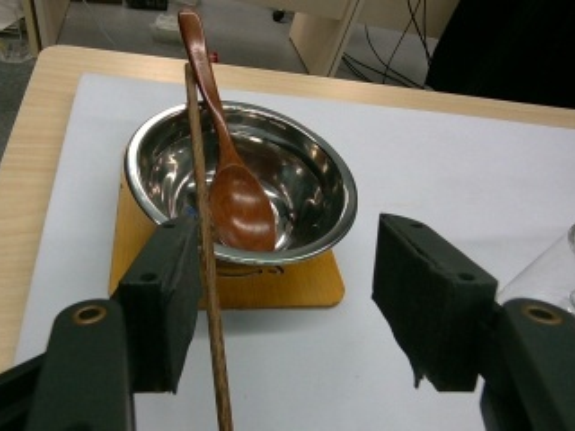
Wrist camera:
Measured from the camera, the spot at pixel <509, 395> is 0.063 metres away.
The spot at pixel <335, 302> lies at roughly 0.241 metres from the camera.
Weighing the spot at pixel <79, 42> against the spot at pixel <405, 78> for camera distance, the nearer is the spot at pixel <79, 42>.
